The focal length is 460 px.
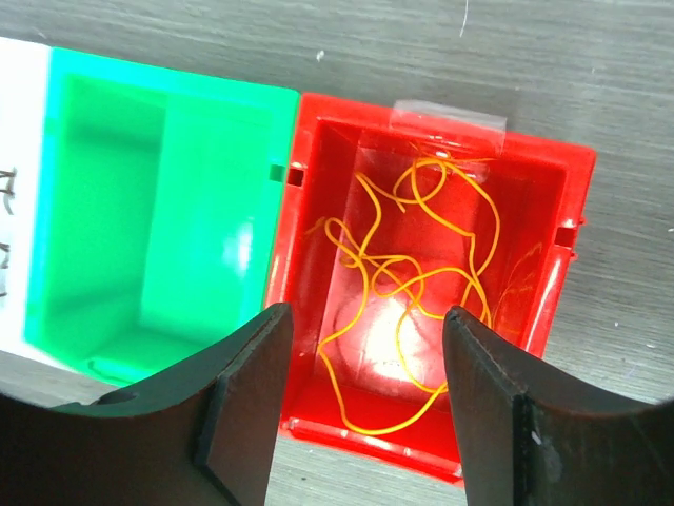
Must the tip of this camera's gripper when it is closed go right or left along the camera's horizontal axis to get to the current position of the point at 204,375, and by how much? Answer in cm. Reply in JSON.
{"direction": "left", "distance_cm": 3.4}

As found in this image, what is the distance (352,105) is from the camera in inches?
7.22

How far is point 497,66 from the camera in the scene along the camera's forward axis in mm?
240

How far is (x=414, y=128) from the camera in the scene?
0.179 metres

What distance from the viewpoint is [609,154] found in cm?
23.1

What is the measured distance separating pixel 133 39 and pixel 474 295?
0.259m

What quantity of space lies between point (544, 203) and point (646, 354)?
0.121m

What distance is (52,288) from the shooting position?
9.26 inches

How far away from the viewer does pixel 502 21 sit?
237 mm

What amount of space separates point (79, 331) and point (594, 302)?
28.4 centimetres

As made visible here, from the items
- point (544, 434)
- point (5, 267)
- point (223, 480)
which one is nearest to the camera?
point (544, 434)

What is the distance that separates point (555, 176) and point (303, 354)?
15.6 cm

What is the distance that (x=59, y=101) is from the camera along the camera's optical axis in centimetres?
21.7

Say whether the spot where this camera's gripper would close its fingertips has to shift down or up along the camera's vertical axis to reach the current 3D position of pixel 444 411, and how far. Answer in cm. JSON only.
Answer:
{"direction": "down", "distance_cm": 7.3}

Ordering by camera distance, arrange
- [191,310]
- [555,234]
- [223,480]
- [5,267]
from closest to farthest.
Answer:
[223,480]
[555,234]
[191,310]
[5,267]

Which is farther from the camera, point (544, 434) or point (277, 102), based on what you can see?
point (277, 102)

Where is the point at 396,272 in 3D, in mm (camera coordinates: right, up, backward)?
(35, -11, -263)

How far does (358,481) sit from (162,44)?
0.977 ft

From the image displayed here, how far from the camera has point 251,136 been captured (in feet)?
0.907

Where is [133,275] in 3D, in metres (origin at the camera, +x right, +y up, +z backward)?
(-0.126, -0.014, -0.292)

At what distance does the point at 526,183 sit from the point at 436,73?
0.079 metres

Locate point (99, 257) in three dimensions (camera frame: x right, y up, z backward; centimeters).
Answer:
(-13.0, -0.3, -26.2)

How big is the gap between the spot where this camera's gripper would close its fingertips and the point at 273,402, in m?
0.042

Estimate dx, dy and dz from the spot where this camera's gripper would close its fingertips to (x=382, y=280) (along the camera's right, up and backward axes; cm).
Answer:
(1.8, 0.4, -11.7)

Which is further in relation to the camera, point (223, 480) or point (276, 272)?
point (276, 272)

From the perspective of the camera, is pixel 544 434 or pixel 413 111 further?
pixel 413 111

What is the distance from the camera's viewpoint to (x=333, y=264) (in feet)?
0.886
